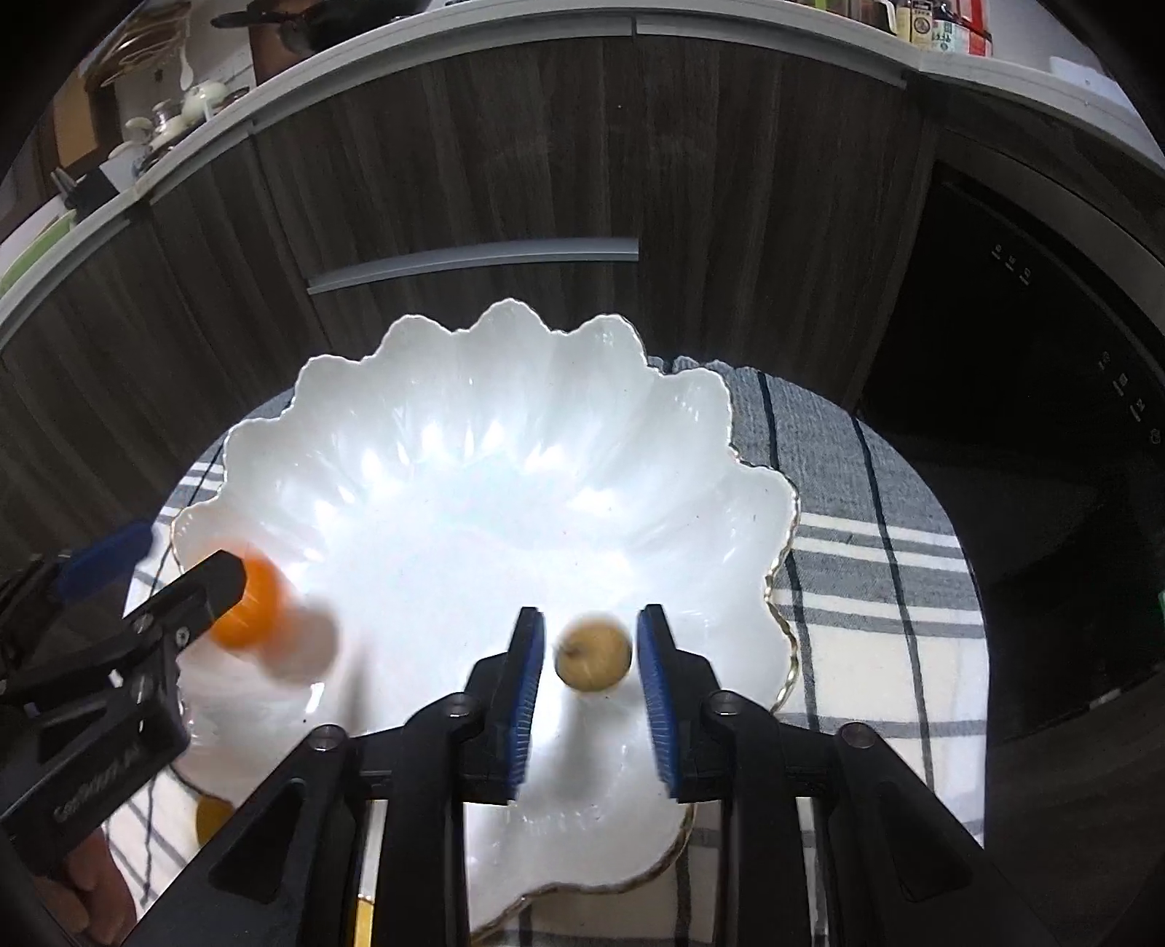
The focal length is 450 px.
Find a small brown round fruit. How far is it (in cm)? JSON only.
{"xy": [594, 653], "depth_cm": 11.0}
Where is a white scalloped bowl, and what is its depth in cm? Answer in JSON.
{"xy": [466, 409], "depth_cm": 24.3}
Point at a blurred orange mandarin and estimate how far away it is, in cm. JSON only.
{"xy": [247, 609], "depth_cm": 12.6}
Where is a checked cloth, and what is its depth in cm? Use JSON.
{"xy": [873, 583], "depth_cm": 19.4}
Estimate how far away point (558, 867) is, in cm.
9.7
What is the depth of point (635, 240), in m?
0.554
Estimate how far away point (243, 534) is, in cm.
18.9
